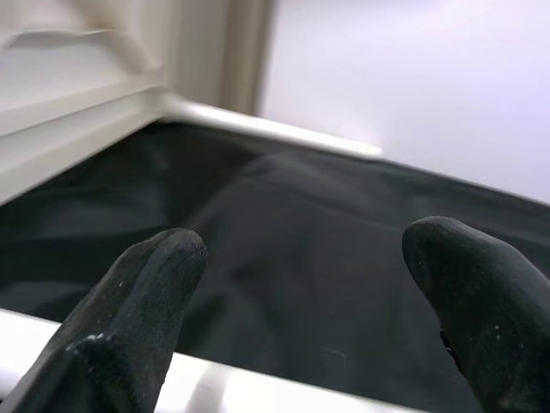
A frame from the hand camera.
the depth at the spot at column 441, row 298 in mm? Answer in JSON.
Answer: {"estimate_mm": 86}
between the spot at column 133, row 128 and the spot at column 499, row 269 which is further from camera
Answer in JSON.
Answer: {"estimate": "spot at column 133, row 128"}
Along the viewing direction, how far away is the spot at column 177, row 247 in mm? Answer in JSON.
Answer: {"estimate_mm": 82}
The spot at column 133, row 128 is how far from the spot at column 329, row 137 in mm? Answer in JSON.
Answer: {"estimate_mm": 319}
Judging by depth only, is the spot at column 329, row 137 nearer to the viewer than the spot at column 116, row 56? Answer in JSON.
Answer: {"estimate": false}
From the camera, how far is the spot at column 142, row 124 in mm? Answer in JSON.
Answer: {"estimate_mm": 467}
